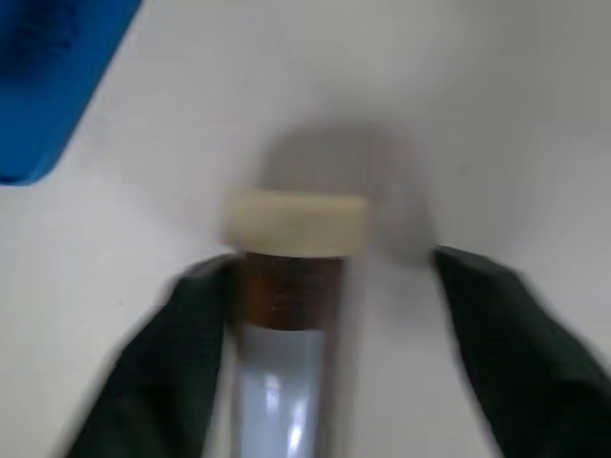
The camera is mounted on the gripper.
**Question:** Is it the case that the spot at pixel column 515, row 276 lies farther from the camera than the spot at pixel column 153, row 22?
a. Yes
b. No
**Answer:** b

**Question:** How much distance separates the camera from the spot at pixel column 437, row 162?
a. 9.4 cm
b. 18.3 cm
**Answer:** a

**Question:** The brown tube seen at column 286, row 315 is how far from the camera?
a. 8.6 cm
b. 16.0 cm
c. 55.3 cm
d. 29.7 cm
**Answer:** a

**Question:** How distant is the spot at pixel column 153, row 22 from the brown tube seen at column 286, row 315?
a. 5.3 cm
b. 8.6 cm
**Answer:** b

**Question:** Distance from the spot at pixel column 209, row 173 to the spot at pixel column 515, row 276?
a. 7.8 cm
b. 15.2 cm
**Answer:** a

